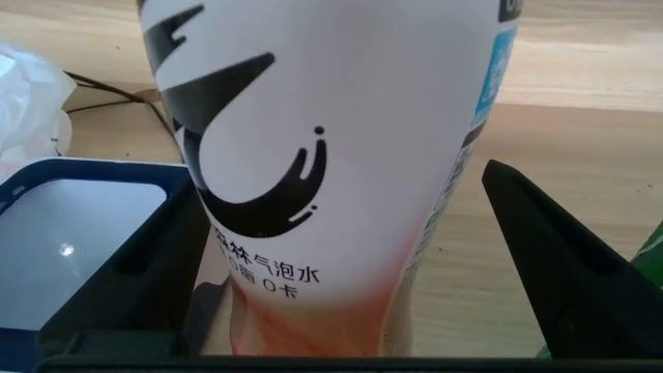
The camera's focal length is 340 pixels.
How far is the surface at (295, 287) to the surface at (467, 201)? Roughly is fine.
9 in
What is the true 3D distance from the surface at (624, 113) to the surface at (92, 172)? Roughly is fine.
20 in
Of the surface at (479, 159) and the surface at (126, 293), which is a longer way from the camera?
the surface at (479, 159)
Tell me the distance between the camera and the surface at (467, 201). Roughly is fine.
10 in
which is deeper the surface at (624, 113) or the surface at (295, 287)
the surface at (624, 113)
